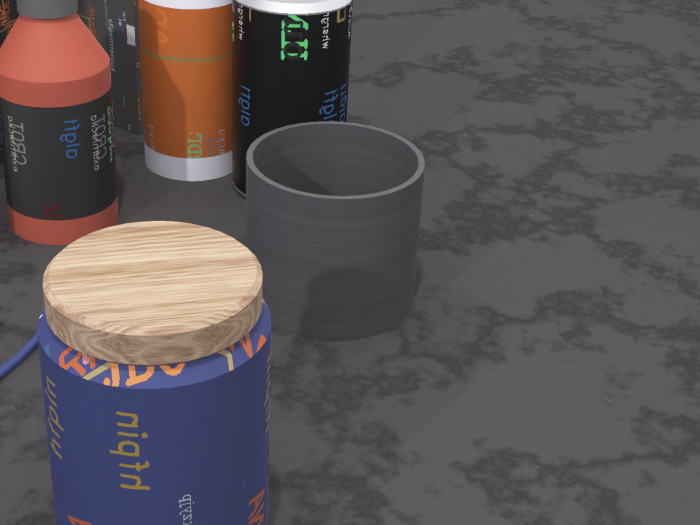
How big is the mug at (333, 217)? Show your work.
Real span ≈ 11.5 cm
Edges: (329, 341), (337, 121)
Apparent span = √((337 - 329)² + (341 - 121)²) = 220 px
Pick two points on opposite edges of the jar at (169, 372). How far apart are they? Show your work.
Real span ≈ 7.6 cm
Edges: (41, 372), (270, 372)
Apparent span = 270 - 41 = 229 px
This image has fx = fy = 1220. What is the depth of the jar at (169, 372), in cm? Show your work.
Depth = focal length · real span / apparent span = 1220 · 7.6 / 229 = 40.5 cm
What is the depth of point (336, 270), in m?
0.569
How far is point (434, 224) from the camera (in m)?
0.696
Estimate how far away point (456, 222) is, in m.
0.700
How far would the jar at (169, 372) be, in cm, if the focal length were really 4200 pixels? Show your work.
Depth = focal length · real span / apparent span = 4200 · 7.6 / 229 = 139.4 cm
